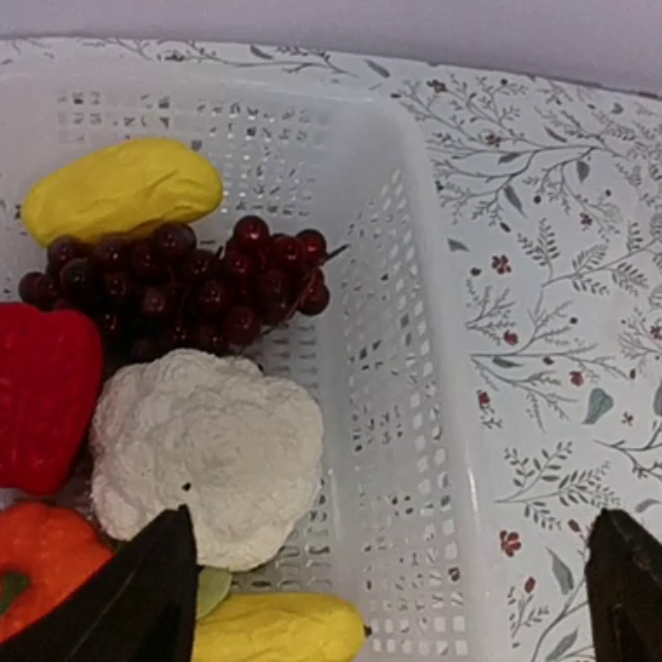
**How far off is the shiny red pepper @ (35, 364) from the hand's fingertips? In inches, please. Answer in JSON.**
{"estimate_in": 8.4}

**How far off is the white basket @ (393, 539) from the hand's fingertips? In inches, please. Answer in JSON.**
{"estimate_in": 7.3}

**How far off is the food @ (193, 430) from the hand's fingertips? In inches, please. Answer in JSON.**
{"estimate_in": 6.3}

